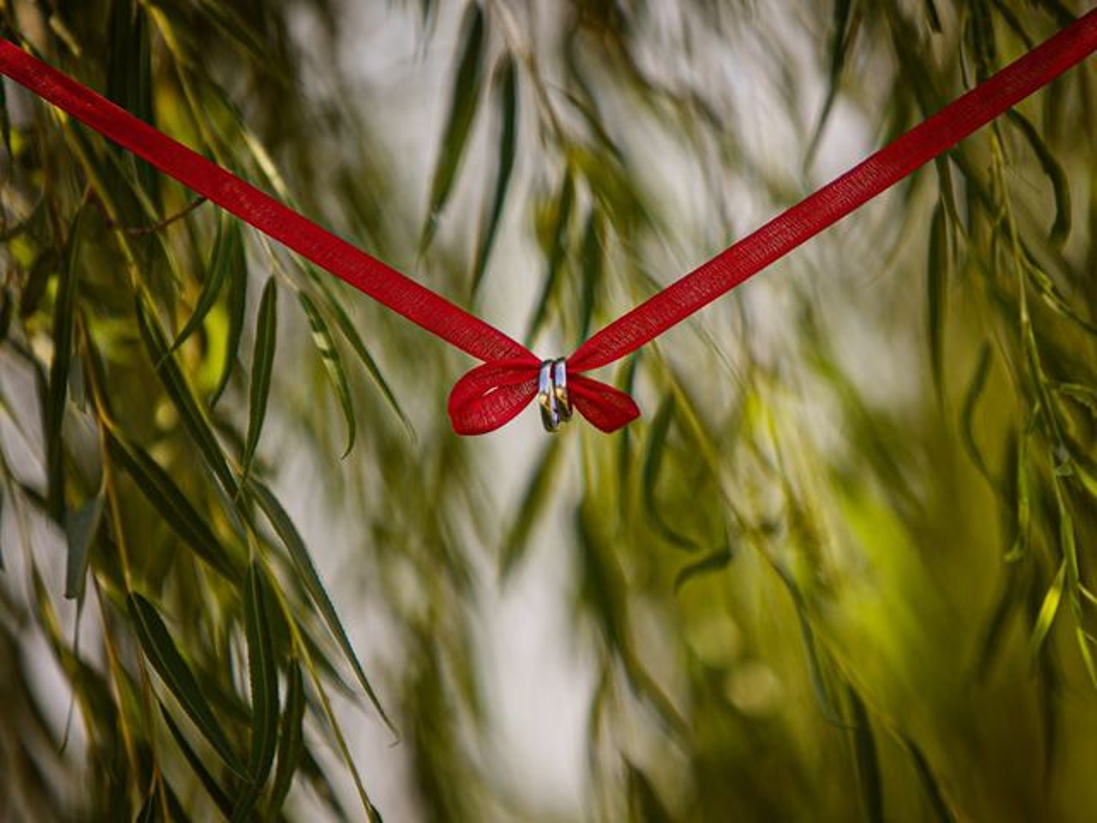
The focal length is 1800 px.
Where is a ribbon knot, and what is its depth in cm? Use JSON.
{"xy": [520, 390], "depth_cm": 53.9}
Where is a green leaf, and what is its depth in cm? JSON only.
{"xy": [62, 362], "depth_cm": 55.5}
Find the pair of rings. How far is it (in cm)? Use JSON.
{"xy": [552, 395], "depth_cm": 52.1}
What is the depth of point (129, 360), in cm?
73.5
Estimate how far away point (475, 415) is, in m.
0.545
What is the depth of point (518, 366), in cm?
53.4
